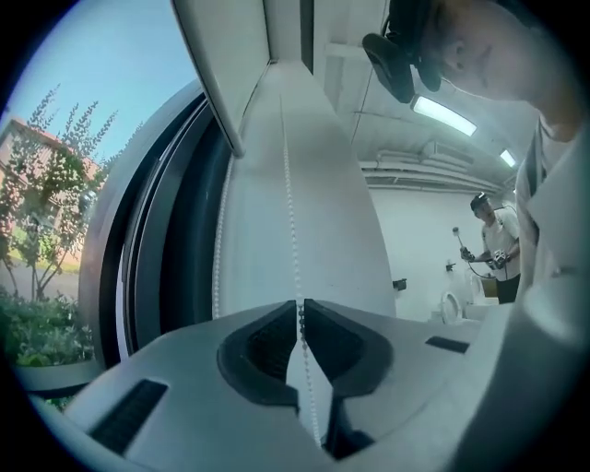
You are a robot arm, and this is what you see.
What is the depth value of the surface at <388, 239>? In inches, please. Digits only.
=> 65.0
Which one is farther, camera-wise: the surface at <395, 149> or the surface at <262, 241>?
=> surface at <395, 149>
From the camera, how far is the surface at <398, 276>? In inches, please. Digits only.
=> 58.4
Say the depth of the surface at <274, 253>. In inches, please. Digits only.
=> 6.5
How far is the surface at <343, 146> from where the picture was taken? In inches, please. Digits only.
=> 8.3
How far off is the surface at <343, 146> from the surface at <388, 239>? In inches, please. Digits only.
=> 72.7
